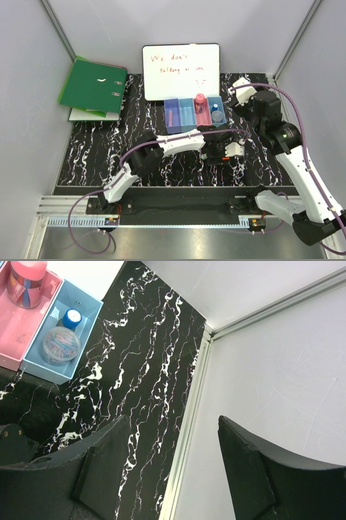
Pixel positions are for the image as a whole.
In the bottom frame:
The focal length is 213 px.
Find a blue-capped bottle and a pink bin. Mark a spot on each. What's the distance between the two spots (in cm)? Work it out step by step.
Blue-capped bottle: at (71, 318), depth ≈ 37.2 cm
Pink bin: at (10, 336), depth ≈ 36.6 cm
Gap in the image plane ≈ 10.9 cm
Depth gap = 37.2 - 36.6 = 0.6 cm
Total distance = sqrt(gap in the image plane^2 + depth gap^2) = sqrt(10.9^2 + 0.6^2) = 10.9 cm
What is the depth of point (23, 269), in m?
0.298
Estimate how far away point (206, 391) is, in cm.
68.3
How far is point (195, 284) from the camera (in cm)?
61.4
